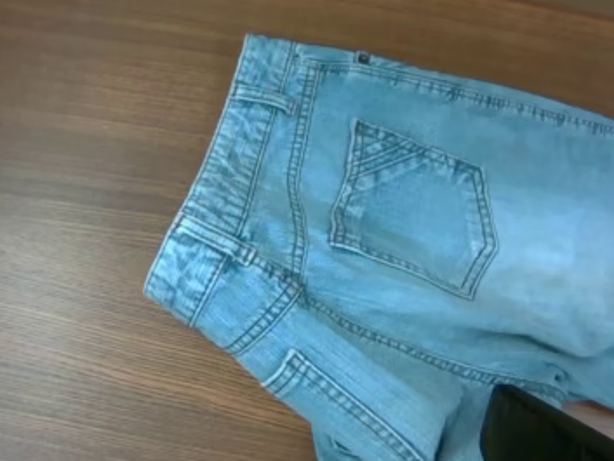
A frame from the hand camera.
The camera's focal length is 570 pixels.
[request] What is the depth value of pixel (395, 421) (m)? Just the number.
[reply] 0.370
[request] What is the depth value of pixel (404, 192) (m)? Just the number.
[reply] 0.450
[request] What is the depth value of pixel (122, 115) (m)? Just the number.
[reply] 0.430
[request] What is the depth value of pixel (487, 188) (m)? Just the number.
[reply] 0.462
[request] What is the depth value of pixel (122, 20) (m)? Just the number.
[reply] 0.450
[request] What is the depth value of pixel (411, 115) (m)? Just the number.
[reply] 0.463
